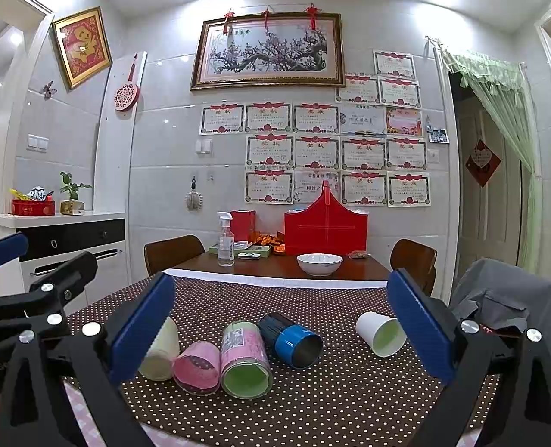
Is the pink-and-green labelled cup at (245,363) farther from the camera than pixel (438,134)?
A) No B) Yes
A)
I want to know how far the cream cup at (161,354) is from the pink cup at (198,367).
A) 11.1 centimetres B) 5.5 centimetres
B)
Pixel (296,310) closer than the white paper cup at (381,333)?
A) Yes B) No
B)
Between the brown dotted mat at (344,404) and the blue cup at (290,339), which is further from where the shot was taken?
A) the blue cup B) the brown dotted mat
A)
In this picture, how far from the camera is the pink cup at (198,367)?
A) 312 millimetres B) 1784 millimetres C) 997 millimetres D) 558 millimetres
A)
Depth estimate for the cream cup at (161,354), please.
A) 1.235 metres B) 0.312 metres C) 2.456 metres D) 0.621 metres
B)
